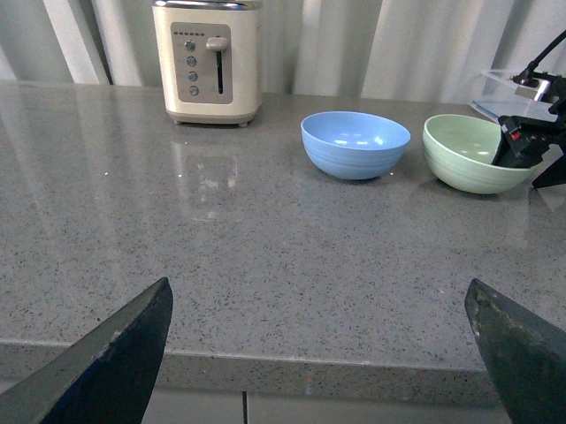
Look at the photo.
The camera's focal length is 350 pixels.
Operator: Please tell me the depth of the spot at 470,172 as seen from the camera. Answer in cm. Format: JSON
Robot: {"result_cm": 38.0}
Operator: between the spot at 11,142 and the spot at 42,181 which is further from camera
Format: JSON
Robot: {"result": "spot at 11,142"}
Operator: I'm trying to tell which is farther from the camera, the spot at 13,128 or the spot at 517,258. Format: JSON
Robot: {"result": "spot at 13,128"}
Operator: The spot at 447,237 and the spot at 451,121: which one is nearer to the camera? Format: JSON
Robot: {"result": "spot at 447,237"}
